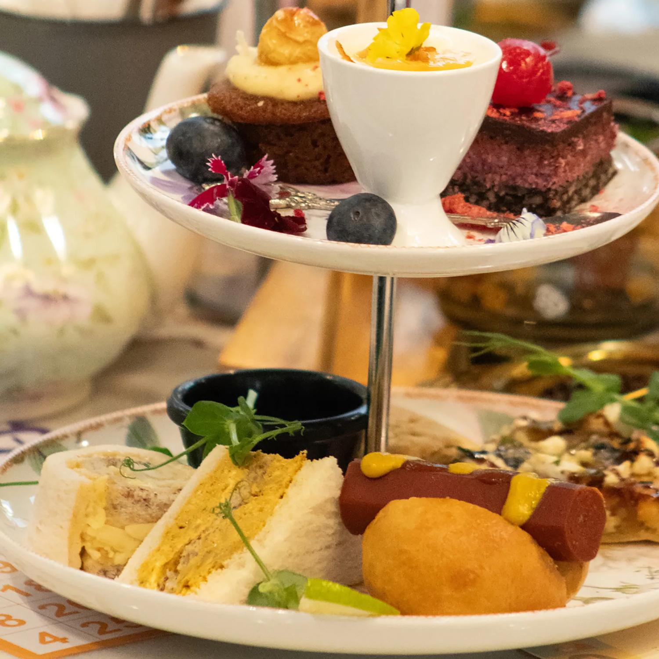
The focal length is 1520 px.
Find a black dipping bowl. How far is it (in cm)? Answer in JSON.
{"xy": [285, 402], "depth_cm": 48.9}
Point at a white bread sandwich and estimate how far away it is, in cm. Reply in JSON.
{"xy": [265, 521], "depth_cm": 41.2}
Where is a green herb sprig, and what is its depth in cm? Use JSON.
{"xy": [225, 430], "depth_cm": 43.4}
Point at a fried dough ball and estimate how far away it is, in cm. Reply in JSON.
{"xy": [455, 561], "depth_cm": 38.7}
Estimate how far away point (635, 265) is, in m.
0.637
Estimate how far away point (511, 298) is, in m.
0.641
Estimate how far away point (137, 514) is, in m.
0.432
